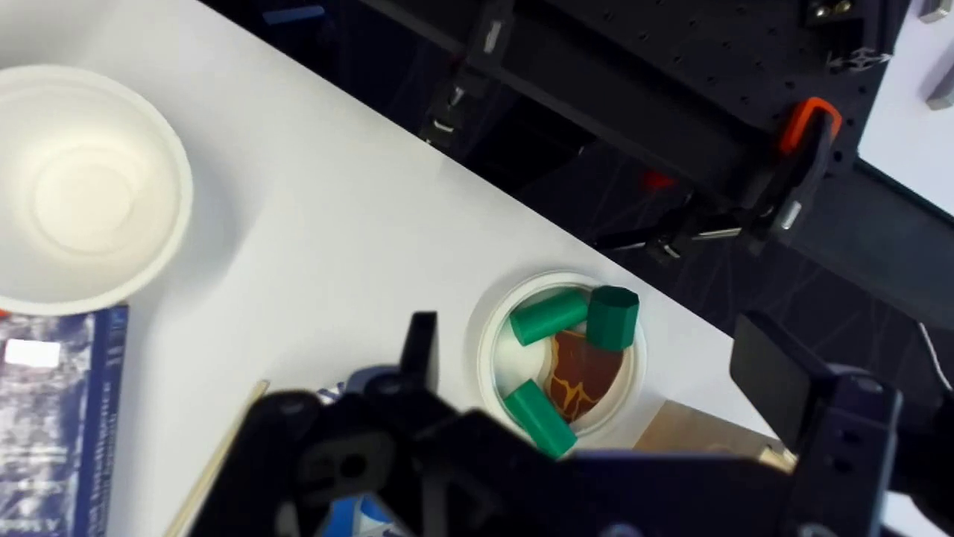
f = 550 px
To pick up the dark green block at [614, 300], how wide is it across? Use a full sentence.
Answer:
Measured across, the dark green block at [614, 300] comes to 3.8 centimetres.
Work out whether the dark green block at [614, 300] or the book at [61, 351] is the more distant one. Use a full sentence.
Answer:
Of the two, the dark green block at [614, 300] and the book at [61, 351], the farther is the dark green block.
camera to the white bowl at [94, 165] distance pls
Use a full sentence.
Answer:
The distance between the lens and the white bowl at [94, 165] is 38.3 centimetres.
